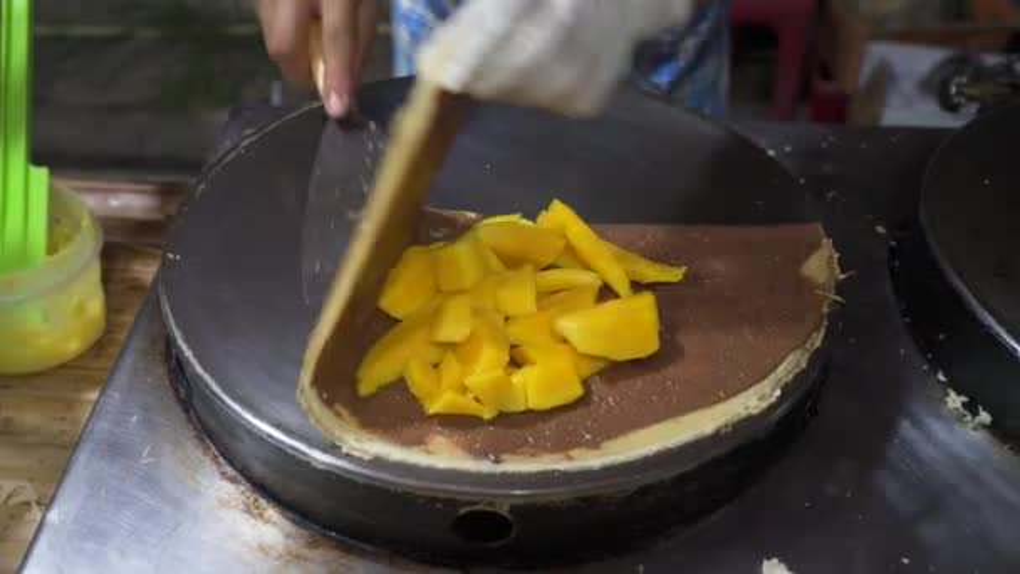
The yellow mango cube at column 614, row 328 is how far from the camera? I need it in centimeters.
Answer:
104.7 cm
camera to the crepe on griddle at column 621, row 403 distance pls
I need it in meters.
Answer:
1.047 m
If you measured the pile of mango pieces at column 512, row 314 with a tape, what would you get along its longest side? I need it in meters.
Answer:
0.192 m
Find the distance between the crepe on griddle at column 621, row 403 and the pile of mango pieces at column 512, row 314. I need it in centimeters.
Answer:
8.3 cm
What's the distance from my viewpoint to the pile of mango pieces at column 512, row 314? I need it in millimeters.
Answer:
1064 mm
